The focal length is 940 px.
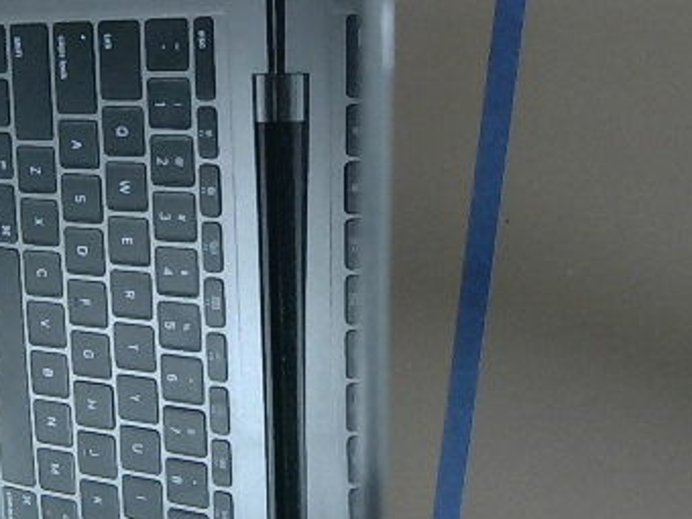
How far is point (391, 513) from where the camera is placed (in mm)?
364

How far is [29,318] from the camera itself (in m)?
0.35

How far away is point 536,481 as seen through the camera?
0.35m

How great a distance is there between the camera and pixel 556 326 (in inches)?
13.35

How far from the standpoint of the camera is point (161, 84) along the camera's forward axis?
0.32m

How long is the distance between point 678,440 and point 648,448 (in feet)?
0.04

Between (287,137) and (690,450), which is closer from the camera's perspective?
(287,137)

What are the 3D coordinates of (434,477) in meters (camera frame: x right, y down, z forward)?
(0.032, 0.080, 0.359)

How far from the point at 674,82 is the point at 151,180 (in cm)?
18.0

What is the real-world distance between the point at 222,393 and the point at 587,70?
170 mm

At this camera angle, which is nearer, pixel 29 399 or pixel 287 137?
pixel 287 137

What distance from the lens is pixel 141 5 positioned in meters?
0.32

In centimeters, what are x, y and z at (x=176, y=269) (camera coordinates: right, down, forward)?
(-6.1, 0.4, 33.5)

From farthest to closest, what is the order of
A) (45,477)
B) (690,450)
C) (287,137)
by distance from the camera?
(45,477), (690,450), (287,137)

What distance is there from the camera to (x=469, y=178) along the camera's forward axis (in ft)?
1.09

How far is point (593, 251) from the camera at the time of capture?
331 millimetres

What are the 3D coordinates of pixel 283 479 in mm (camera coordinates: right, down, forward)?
(-23, 80, 351)

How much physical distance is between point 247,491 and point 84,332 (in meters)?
0.08

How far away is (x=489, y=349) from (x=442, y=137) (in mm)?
78

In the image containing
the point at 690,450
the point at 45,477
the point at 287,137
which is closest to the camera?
the point at 287,137

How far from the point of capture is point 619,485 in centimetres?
34.9

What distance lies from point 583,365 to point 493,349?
0.03m

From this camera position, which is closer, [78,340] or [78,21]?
[78,21]
